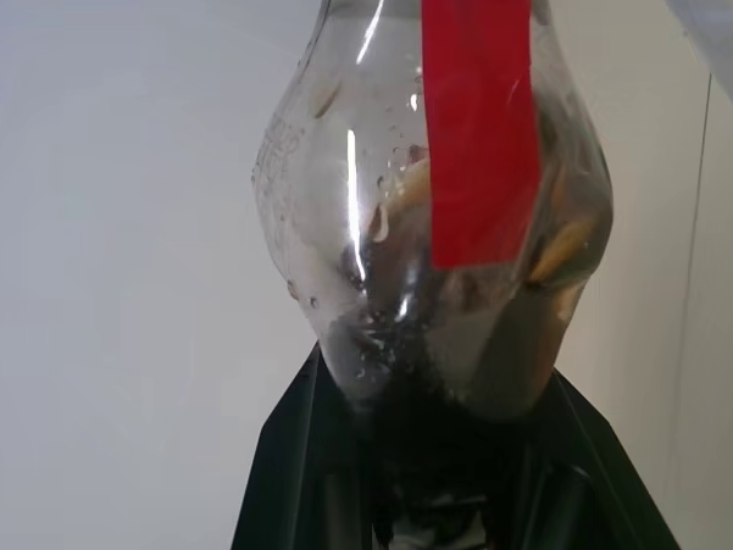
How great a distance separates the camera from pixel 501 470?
2.61 inches

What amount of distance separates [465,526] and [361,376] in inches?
1.11

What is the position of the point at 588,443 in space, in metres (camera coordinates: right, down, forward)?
(0.030, 0.023, 0.064)

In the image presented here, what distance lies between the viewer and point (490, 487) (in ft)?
0.220

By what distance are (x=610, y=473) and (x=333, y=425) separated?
0.037 metres

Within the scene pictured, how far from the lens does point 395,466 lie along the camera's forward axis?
66mm

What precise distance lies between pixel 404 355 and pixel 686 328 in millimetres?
253

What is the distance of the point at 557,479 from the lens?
0.202 ft

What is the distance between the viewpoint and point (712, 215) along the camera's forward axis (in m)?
0.266

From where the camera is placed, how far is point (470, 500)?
2.65 inches

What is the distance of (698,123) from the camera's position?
294 millimetres

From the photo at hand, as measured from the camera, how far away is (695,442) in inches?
8.73

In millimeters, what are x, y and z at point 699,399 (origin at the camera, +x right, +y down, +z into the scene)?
(161, 60, 229)

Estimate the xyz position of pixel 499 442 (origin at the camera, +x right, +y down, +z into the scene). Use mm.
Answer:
(18, 23, 65)

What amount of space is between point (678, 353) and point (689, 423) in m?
0.038

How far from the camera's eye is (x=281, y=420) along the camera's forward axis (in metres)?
0.065

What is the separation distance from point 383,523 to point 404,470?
11mm
